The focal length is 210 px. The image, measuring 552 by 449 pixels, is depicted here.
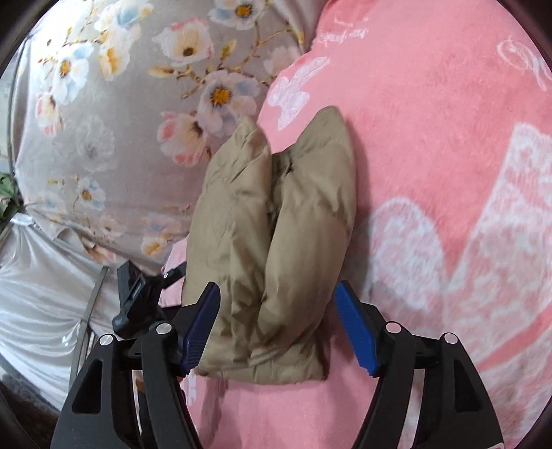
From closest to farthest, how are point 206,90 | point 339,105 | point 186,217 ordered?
point 339,105 < point 206,90 < point 186,217

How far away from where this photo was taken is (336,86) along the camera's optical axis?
0.28m

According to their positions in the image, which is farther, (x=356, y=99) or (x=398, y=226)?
(x=356, y=99)

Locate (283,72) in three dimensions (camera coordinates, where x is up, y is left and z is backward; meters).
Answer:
(0.487, -0.018, -0.525)

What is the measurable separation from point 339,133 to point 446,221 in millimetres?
122

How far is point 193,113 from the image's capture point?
0.54 m

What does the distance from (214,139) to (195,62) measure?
0.27 m

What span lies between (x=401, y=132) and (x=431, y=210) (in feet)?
0.27

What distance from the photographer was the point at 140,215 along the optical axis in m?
0.76

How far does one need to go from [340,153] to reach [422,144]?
0.07 meters

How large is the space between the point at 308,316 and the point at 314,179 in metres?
0.10

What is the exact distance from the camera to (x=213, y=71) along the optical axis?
0.48 metres

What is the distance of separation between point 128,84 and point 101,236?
2.352 feet

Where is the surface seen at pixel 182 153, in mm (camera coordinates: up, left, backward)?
(253, 311, -618)

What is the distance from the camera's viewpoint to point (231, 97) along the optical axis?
1.826ft

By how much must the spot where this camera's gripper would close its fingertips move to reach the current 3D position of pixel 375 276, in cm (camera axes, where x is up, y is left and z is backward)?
(0.6, -6.6, -0.3)

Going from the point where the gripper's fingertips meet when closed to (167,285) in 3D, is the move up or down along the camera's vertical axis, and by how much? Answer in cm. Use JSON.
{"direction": "down", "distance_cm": 3.8}

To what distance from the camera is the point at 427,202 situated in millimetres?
110

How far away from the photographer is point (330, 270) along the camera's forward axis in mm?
135

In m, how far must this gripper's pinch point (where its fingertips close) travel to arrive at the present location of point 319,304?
0.03

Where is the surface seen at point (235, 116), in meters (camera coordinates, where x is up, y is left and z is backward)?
(0.365, 0.136, -0.606)

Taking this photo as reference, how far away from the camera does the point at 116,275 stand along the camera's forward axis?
823mm

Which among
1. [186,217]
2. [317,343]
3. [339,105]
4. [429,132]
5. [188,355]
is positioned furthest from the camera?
[186,217]

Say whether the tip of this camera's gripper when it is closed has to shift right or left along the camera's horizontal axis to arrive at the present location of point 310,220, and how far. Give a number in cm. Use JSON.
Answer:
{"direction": "right", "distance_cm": 2.0}

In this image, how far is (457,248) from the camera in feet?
0.27

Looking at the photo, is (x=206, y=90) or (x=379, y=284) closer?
(x=379, y=284)

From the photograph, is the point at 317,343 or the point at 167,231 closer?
the point at 317,343
